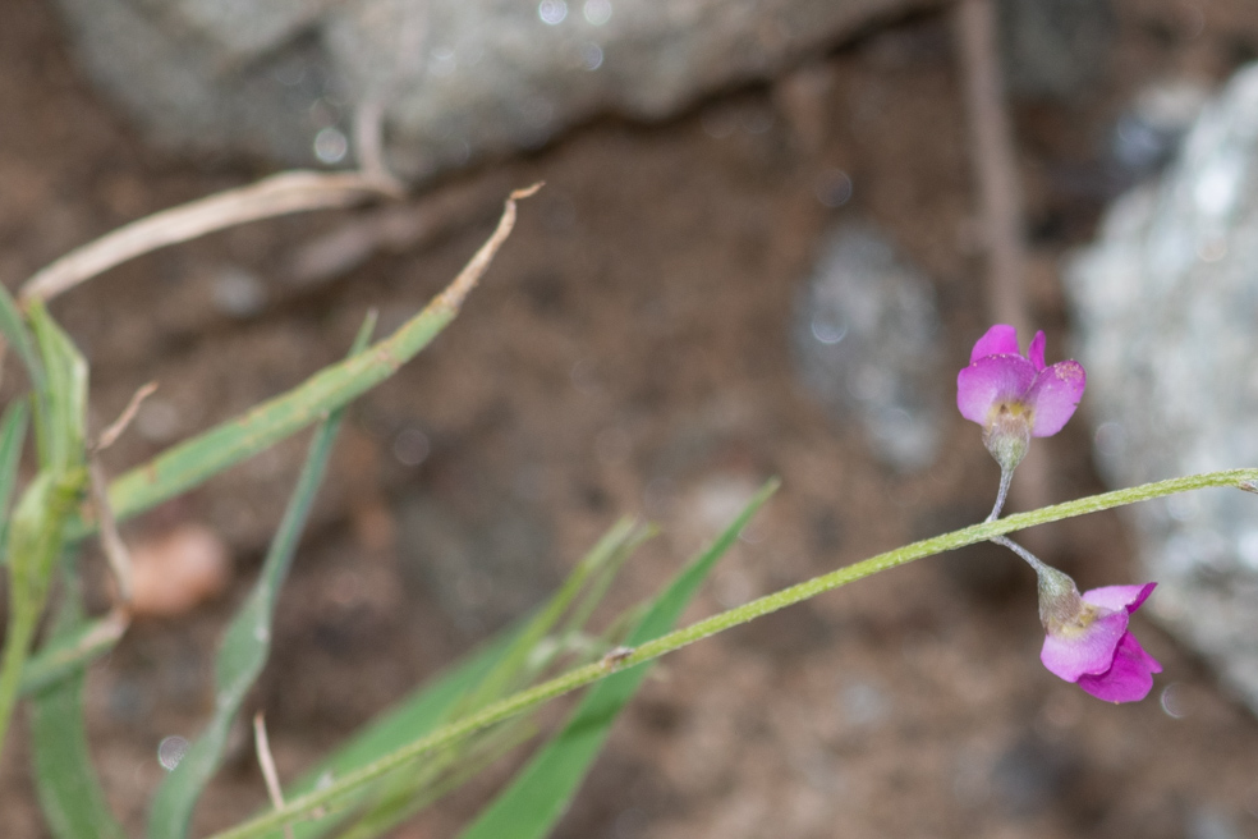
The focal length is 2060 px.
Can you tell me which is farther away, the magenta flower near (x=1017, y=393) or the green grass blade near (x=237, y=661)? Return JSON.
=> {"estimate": "green grass blade"}
